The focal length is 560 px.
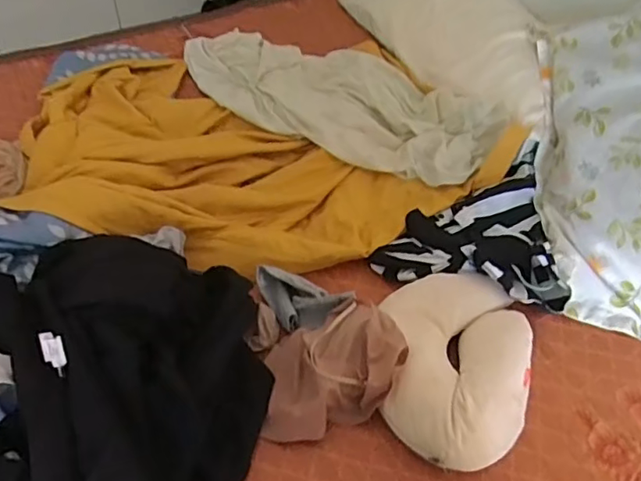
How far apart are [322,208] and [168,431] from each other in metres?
0.545

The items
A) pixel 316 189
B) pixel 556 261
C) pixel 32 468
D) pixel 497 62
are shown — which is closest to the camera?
pixel 32 468

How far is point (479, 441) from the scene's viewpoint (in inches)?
29.44

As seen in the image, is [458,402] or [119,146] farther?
[119,146]

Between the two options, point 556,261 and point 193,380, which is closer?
point 193,380

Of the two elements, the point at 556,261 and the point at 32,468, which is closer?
the point at 32,468

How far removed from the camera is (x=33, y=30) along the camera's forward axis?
6.698ft

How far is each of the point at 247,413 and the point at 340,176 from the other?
0.517m

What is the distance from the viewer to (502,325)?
882 mm

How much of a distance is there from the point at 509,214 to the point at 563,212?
3.81 inches

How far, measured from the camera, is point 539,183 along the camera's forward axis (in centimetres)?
113.2

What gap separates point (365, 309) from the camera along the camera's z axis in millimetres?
869

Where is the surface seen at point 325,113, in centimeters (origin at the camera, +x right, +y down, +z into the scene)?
(1.1, -26.1, 114.8)

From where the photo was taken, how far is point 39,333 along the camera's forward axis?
69.8 centimetres

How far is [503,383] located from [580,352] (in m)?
0.201

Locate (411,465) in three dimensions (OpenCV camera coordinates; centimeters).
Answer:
(12.9, 32.1, 79.4)

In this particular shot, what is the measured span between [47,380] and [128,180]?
0.457 m

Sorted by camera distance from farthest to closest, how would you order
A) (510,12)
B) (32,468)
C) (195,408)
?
1. (510,12)
2. (195,408)
3. (32,468)

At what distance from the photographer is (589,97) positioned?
1.113 meters

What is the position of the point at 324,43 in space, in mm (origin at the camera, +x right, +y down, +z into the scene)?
(10, -503, 1421)

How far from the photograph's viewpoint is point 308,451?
31.39 inches

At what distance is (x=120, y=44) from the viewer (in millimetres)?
1336

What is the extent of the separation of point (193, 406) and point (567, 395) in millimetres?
571
